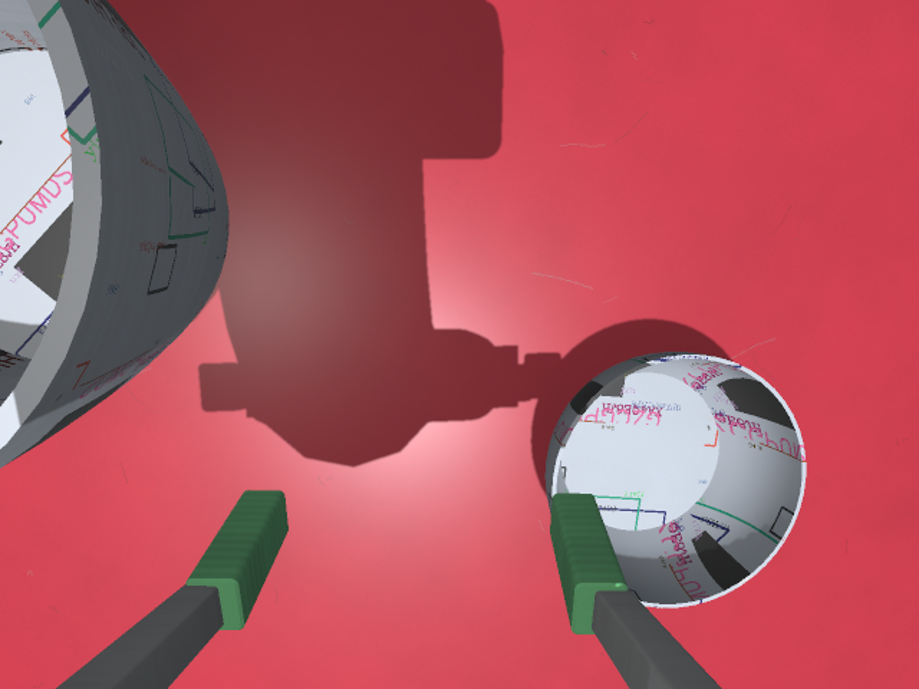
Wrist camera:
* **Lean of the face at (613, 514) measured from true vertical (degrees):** 90 deg
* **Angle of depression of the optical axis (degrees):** 80 deg
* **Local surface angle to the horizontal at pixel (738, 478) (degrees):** 61 deg
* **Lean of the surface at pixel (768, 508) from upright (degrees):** 9 deg
